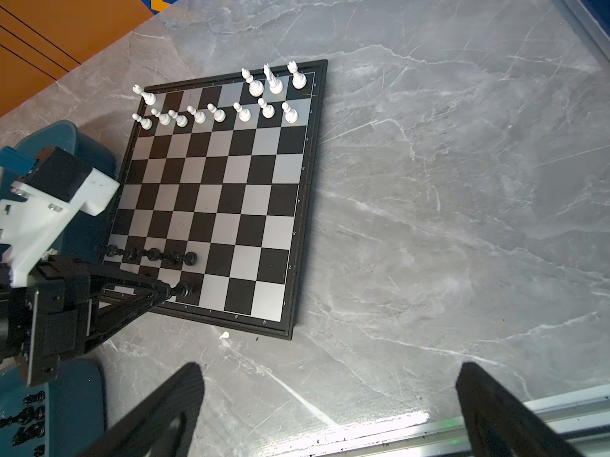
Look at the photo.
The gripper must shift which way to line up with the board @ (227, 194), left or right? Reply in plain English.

Going by the photo, left.

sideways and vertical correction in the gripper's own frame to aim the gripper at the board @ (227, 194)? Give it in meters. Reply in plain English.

You'd move 0.125 m to the left and 0.028 m down.

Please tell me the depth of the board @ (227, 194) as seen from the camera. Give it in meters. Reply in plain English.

That's 0.332 m.

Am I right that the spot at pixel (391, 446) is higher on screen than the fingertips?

No.

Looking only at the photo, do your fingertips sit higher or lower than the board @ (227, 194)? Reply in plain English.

The fingertips are lower in the photo.

